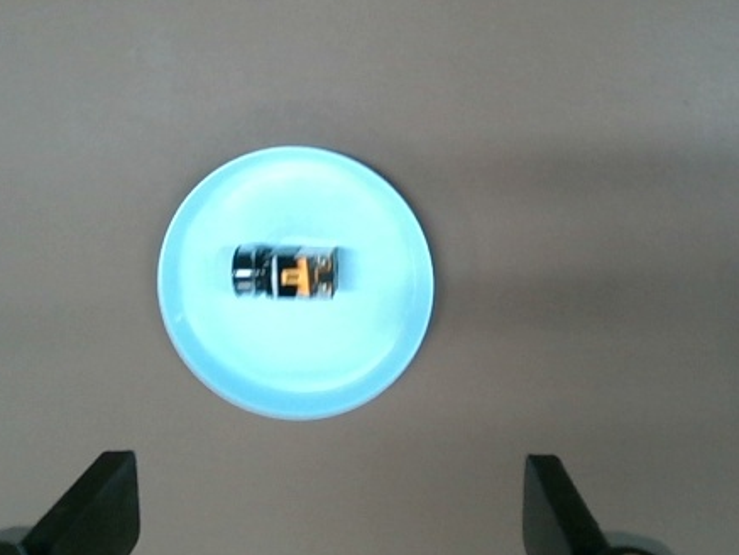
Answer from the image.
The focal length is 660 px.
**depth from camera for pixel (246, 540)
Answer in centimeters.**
roughly 50.3 cm

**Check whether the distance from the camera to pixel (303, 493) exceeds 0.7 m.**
no

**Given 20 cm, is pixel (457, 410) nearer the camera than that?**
no

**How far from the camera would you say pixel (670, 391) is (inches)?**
roughly 18.3 in

